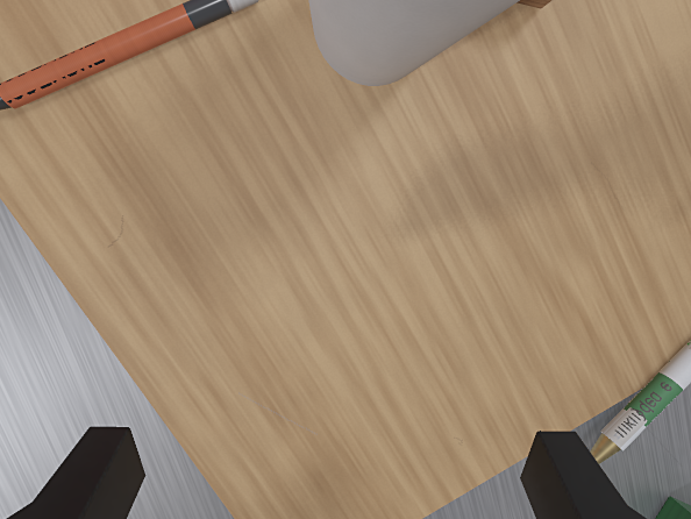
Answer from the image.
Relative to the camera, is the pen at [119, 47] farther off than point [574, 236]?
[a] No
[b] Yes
[a]
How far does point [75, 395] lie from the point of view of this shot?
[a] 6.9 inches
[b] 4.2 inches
[a]
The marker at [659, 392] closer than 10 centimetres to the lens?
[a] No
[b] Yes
[a]
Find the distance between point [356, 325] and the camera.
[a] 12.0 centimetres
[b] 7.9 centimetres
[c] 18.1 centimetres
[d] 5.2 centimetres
[c]
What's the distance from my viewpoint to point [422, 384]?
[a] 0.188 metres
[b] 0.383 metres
[a]
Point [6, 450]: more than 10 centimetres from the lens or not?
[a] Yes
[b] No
[a]
